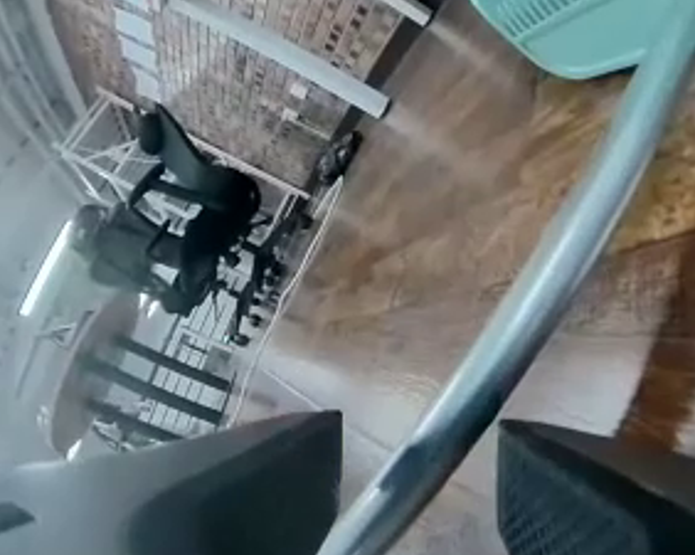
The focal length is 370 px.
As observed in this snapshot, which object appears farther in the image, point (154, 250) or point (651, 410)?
point (154, 250)

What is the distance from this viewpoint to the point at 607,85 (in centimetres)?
14.7

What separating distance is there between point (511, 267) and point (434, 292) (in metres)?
0.079

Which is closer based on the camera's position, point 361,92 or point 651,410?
point 651,410

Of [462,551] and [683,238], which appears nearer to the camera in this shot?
[683,238]

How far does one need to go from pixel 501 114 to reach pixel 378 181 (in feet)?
1.228

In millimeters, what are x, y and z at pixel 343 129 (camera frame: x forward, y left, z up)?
(1988, 40, 824)

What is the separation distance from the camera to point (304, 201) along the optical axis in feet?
9.745

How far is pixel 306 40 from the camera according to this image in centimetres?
149.0

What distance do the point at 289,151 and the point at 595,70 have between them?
2.480 m

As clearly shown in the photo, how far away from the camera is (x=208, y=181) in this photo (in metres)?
1.672

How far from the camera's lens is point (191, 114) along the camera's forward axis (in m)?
2.470

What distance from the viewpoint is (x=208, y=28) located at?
5.326ft

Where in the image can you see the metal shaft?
[590,205]

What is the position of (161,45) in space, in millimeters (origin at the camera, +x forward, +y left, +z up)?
(1865, 1134, 1287)

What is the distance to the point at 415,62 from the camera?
95.7cm

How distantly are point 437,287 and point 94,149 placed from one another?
339.0 centimetres

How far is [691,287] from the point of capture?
8.1cm
